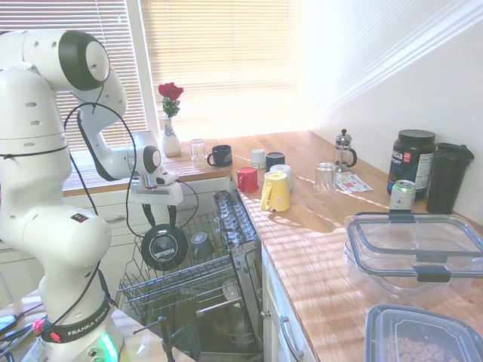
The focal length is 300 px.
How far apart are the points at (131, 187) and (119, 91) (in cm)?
43.6
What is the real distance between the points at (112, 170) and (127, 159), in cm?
6.1
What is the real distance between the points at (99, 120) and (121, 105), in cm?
6.5
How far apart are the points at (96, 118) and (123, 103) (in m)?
0.07
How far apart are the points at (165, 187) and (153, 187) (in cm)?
5.1
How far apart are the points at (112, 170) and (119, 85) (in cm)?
27.2
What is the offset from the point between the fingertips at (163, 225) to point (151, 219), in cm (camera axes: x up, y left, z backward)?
2.2, 4.4, 0.0
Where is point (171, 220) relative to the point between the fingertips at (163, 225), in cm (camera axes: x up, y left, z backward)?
2.4, -3.9, 3.9
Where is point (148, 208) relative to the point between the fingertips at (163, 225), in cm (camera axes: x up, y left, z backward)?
6.5, 5.0, 1.5
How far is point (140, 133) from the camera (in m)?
0.94
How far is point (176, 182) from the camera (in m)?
1.01
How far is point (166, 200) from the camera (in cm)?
101.0
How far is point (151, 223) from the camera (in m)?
1.08
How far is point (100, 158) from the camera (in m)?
0.85
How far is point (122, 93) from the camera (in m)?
0.71
